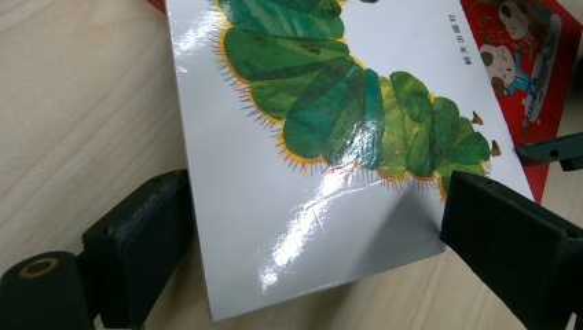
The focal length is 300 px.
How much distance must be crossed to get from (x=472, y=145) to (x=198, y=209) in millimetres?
104

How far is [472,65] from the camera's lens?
127mm

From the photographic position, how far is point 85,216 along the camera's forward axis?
0.302ft

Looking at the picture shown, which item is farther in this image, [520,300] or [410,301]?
[410,301]

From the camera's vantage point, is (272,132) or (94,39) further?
(94,39)

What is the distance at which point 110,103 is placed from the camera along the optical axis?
0.333 feet

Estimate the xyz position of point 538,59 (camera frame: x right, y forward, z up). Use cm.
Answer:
(14.0, 16.8, 6.0)

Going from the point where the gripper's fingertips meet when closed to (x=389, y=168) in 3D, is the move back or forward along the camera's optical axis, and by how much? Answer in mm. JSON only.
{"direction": "back", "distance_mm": 18}

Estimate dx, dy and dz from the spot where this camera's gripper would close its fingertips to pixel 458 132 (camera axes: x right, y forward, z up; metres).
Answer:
(0.055, 0.001, 0.020)

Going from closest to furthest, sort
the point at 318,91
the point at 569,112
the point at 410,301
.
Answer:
1. the point at 318,91
2. the point at 410,301
3. the point at 569,112

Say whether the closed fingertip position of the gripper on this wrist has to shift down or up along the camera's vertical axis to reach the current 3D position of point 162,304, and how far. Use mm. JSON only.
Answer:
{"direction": "down", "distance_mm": 37}

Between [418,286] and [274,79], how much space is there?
103mm

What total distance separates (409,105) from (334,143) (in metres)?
0.041

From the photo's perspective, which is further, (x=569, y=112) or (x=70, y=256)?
(x=569, y=112)

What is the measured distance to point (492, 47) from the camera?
15.8cm

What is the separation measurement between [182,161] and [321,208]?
0.054 m

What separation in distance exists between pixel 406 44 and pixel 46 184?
13.4cm

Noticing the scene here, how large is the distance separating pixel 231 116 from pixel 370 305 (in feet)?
0.295

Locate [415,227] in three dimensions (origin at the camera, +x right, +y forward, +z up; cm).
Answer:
(3.8, 9.1, -1.9)

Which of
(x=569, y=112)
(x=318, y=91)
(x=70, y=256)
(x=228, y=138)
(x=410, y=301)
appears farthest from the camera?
(x=569, y=112)

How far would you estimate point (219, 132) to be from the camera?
7.8 centimetres

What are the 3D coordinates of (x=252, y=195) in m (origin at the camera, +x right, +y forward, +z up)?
(-0.010, 0.077, -0.008)

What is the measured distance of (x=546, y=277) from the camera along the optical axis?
2.38 inches

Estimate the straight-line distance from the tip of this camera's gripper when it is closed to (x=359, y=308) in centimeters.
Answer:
5.0

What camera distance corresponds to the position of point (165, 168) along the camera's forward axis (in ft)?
0.337

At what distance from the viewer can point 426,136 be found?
0.109 meters

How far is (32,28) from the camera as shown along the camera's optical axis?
9.9cm
